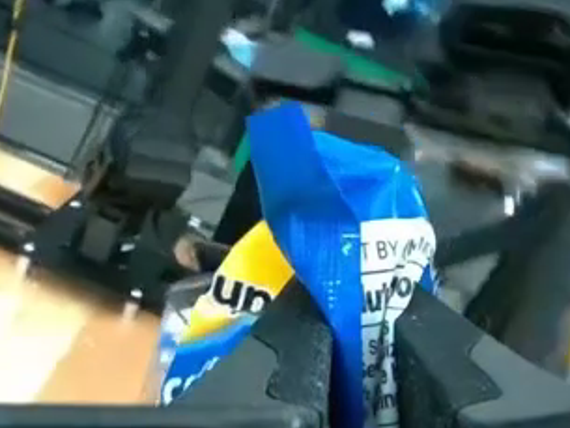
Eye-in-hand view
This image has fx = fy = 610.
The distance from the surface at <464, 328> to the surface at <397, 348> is 9 mm.
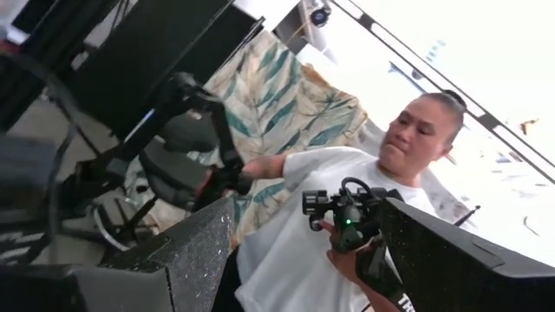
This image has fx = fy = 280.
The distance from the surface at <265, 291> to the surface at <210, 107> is 451 mm.
